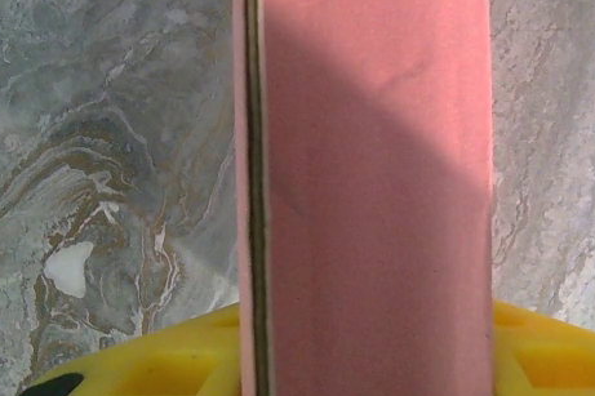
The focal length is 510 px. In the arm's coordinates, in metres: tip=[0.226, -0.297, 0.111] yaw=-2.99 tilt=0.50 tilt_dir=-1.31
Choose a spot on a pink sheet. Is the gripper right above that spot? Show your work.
Pink sheet: at (372, 3)
Spot straight below the gripper: (364, 324)
Offset right in the picture ≈ 0.003 m
Offset up in the picture ≈ 0.049 m
Picture right, in the arm's axes = (cos(yaw), sin(yaw)) = (cos(-2.99), sin(-2.99)) = (-0.989, -0.151)
Picture up, in the arm's axes = (-sin(yaw), cos(yaw)) = (0.151, -0.989)
Move = offset right · picture right + offset up · picture up = 0.003 · (-0.989, -0.151) + 0.049 · (0.151, -0.989) = (0.004, -0.049) m
New position = tip + move = (0.226, -0.297) + (0.004, -0.049) = (0.230, -0.346) m
Distance to move = √(0.004² + (-0.049)²) = 0.049 m
Lined up (within 0.02 m)? 0.049 ≥ 0.02, so no
